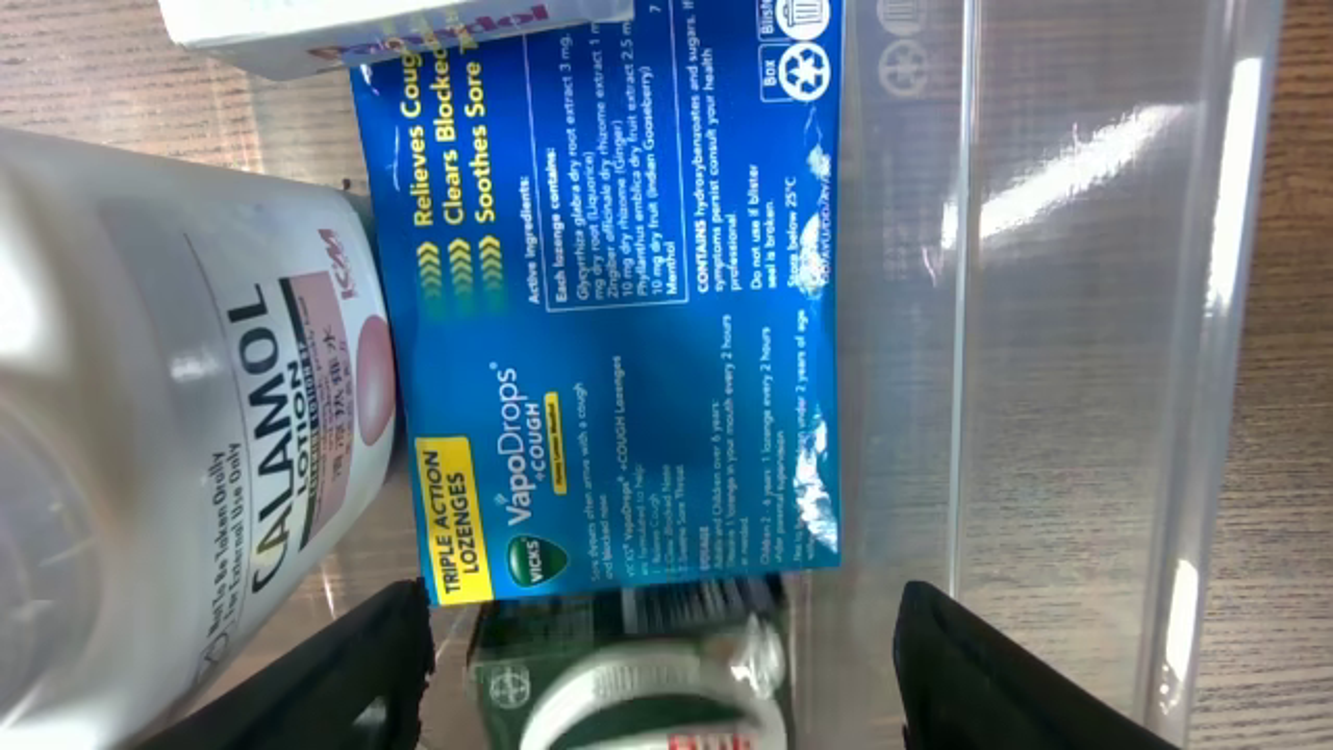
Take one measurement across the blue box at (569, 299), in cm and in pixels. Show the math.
Physical size ≈ 7.6 cm
Edges: (391, 318), (835, 273)
Apparent size = sqrt((835 - 391)^2 + (318 - 273)^2) = 446 px
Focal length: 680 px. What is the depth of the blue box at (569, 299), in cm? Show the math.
Depth = focal length * physical size / apparent size = 680 * 7.6 / 446 = 11.6 cm
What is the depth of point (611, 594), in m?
0.131
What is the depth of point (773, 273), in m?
0.117
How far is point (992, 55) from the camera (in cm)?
14.6
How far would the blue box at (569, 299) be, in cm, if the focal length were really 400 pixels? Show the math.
Depth = focal length * physical size / apparent size = 400 * 7.6 / 446 = 6.8 cm
